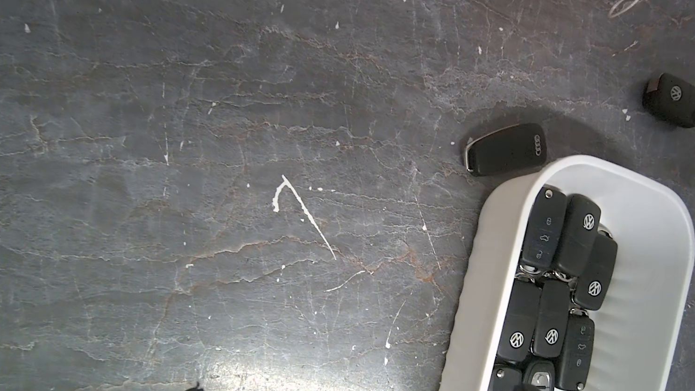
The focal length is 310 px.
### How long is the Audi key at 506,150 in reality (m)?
0.068m.

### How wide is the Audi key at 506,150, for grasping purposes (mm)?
32mm.

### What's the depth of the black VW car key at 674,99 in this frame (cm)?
29.0cm.

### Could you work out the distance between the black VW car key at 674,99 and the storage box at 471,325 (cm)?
28.3cm.

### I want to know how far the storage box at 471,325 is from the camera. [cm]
23.0cm.

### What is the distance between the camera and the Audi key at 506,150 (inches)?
9.8in.

